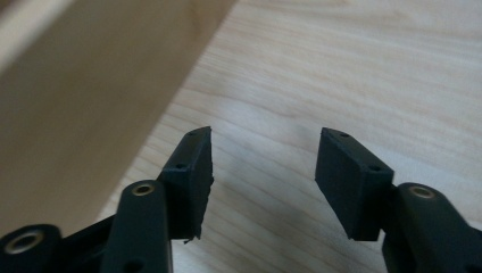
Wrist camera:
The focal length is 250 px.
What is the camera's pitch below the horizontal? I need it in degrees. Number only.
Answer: 66
